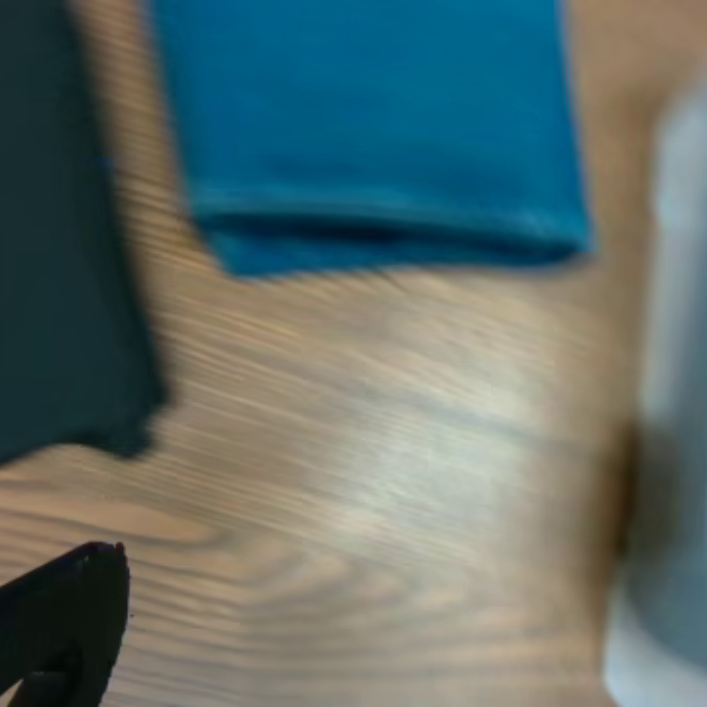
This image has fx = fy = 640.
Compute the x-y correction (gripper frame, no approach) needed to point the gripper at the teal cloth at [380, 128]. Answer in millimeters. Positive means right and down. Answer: -24, -35
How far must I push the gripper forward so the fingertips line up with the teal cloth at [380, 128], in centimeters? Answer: 25.3
